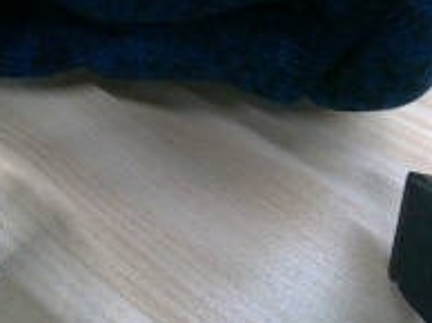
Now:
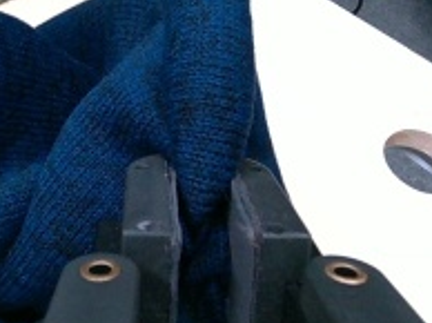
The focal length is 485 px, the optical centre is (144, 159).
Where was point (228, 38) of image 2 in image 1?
moved
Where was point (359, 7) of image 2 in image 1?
out of view
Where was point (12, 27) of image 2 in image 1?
out of view
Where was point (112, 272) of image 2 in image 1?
on the gripper
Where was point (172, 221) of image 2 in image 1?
on the gripper
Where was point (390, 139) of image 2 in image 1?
out of view
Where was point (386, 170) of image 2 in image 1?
out of view
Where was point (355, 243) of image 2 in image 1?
out of view
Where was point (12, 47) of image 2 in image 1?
out of view
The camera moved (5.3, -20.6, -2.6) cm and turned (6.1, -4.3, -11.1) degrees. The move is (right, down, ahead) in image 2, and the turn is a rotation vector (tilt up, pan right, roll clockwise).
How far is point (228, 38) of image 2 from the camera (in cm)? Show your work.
Match in image 1: it moved, so can't triangulate
Depth by eye ≈ 9.4 cm
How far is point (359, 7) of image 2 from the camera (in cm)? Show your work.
Match in image 1: out of view, so can't triangulate
Depth by eye ≈ 148.5 cm
